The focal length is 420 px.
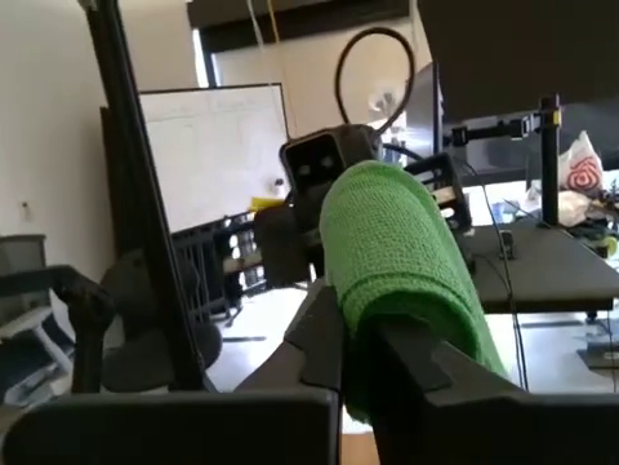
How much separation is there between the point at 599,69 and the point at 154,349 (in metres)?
3.470

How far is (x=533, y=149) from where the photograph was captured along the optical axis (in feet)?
10.120

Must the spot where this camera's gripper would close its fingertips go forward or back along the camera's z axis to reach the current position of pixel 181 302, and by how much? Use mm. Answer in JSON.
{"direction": "forward", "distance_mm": 526}

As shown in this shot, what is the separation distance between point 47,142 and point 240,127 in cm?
129.9

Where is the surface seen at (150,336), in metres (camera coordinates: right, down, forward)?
(-0.727, 0.475, 1.896)

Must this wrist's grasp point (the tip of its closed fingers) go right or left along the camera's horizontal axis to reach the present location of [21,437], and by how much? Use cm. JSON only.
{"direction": "left", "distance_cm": 3.6}

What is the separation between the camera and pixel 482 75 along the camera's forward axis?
3161 mm

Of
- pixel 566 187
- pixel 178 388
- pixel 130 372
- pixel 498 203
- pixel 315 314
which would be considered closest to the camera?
pixel 315 314

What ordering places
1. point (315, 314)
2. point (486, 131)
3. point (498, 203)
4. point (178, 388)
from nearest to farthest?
point (315, 314), point (178, 388), point (486, 131), point (498, 203)

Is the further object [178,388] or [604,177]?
[604,177]

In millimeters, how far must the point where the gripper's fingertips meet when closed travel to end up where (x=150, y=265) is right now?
570

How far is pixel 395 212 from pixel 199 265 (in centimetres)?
304.0

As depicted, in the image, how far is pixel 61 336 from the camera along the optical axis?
7.098ft

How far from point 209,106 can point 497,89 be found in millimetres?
2165

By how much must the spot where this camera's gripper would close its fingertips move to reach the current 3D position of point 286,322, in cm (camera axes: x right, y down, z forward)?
(-18.5, 67.8, 312.2)

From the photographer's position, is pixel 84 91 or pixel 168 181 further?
pixel 84 91

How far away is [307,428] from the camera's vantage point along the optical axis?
34mm

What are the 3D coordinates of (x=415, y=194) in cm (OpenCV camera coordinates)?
(3.1, -1.1, 12.1)

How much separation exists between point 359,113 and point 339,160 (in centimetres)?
326.1

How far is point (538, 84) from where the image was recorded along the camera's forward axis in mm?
3095

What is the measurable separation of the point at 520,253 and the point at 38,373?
7.400ft

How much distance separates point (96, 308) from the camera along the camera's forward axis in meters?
0.771

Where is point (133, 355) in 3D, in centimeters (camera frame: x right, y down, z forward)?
(-73.9, 51.7, 174.0)

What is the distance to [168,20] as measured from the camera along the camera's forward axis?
3336 mm

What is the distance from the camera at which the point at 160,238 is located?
611mm

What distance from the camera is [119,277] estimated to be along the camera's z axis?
1.881m

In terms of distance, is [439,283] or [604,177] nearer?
[439,283]
